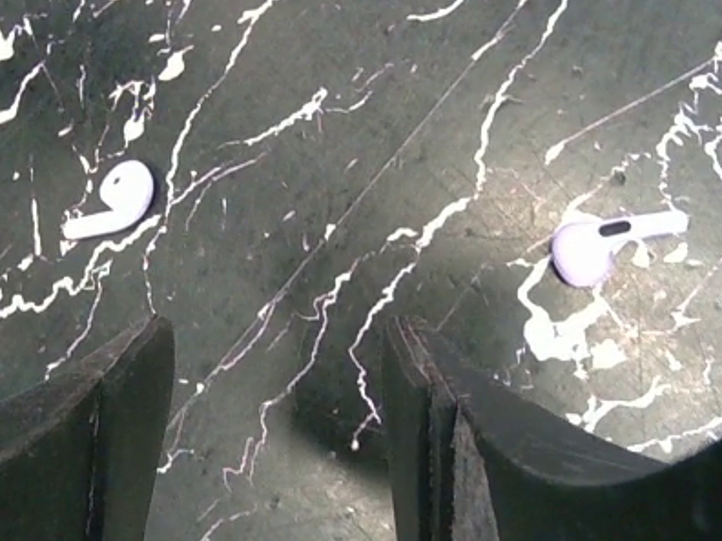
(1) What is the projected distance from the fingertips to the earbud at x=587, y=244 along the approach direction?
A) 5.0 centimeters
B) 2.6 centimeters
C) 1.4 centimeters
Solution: B
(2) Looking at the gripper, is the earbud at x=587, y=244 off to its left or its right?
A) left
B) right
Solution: B
